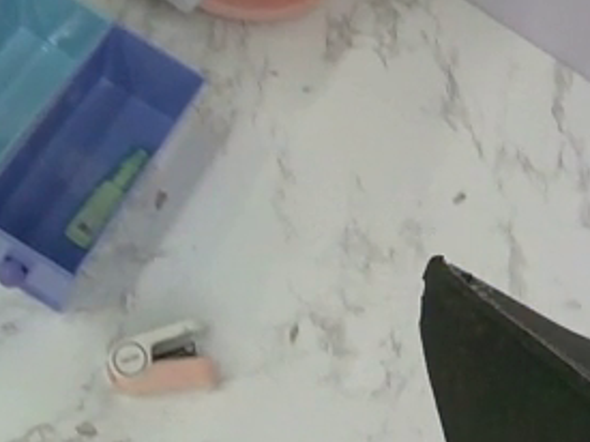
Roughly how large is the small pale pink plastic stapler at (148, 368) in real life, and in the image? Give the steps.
True size ≈ 6.0 cm
Edge pixels: (110, 379), (201, 354)
Size in pixels = sqrt((201 - 110)^2 + (379 - 354)^2) = 94 px
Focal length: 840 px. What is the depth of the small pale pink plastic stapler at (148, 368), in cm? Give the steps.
Distance from the camera = focal length * true size / size in pixels = 840 * 6.0 / 94 = 53.6 cm
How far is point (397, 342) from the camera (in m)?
0.577
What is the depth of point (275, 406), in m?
0.542
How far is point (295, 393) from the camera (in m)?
0.548
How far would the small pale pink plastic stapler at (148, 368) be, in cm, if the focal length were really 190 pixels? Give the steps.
Distance from the camera = focal length * true size / size in pixels = 190 * 6.0 / 94 = 12.1 cm
